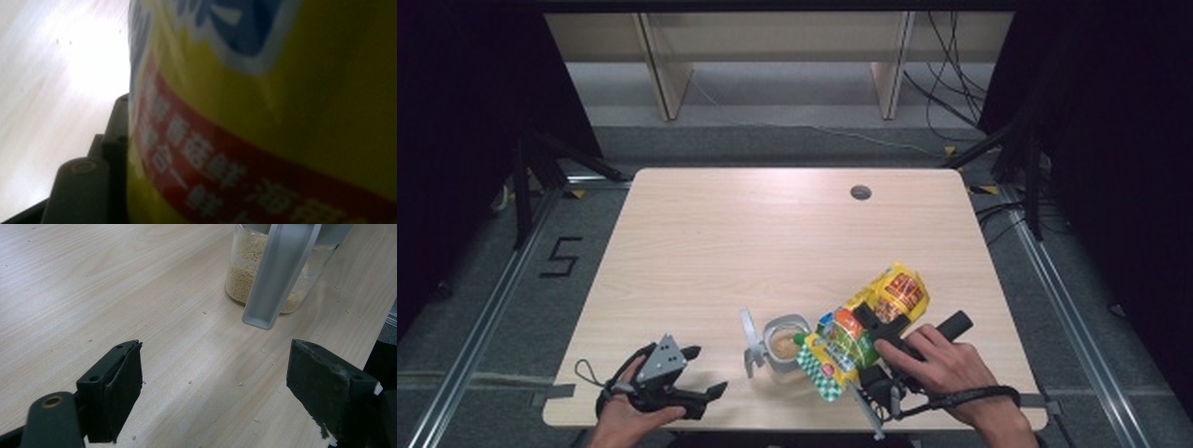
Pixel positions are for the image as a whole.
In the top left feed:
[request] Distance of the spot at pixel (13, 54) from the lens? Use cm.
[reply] I'd estimate 20.9 cm.
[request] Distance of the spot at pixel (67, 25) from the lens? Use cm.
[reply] I'd estimate 24.5 cm.
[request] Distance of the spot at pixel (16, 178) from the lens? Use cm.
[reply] I'd estimate 29.7 cm.
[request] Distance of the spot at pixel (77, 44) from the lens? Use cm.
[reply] I'd estimate 27.1 cm.
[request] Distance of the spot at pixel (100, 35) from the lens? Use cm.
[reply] I'd estimate 29.8 cm.
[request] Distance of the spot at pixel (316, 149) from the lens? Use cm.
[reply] I'd estimate 5.3 cm.
